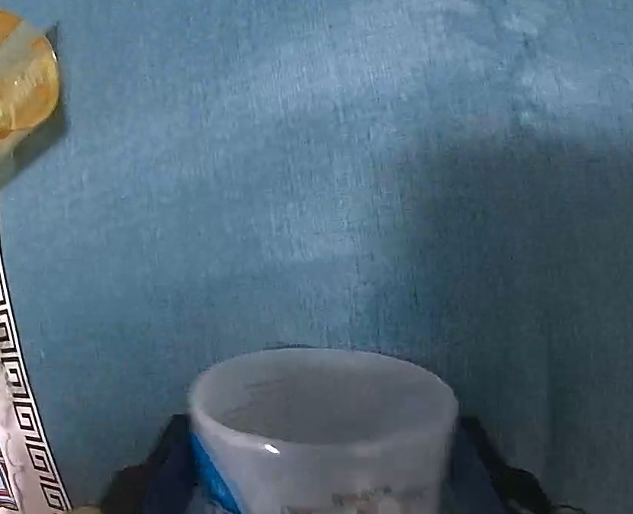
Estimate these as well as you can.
Where in the image can you see the white cup?
Answer:
x=320, y=496
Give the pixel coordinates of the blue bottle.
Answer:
Blue bottle not visible
